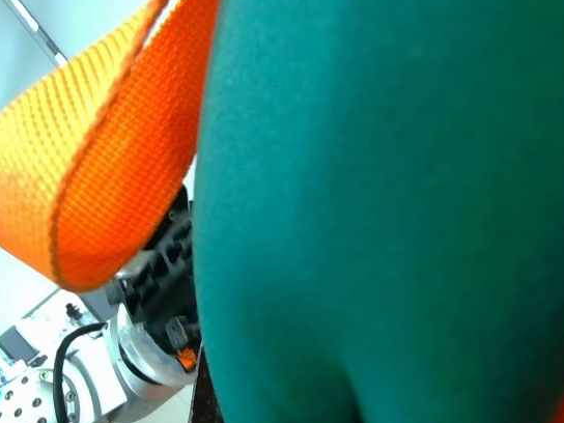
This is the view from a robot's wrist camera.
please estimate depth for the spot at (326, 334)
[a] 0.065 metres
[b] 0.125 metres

a

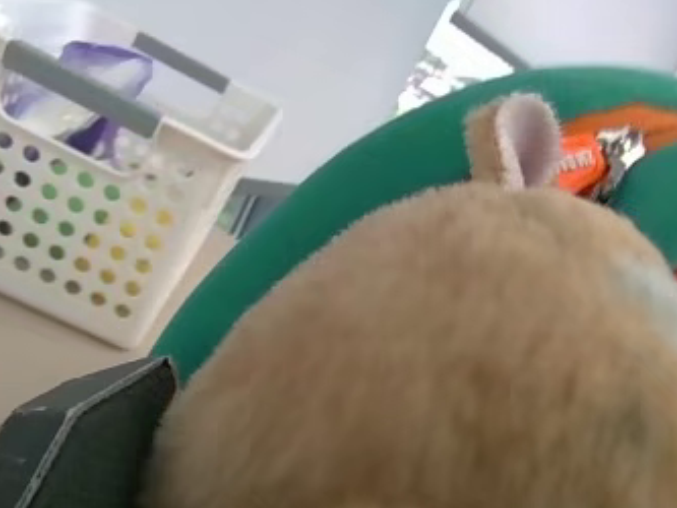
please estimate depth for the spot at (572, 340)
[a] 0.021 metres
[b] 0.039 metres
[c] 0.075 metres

c

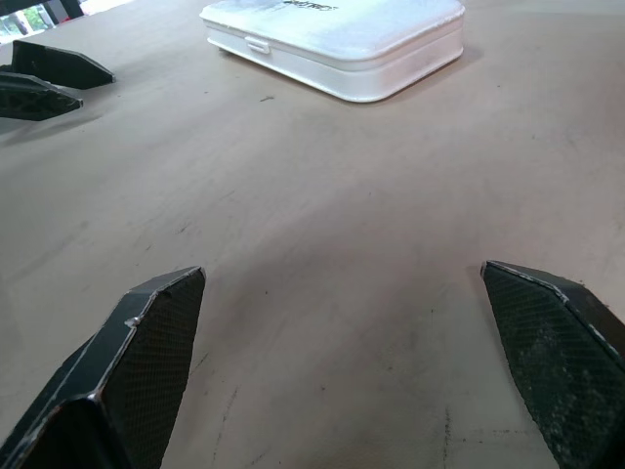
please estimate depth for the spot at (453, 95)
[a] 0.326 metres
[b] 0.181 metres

b

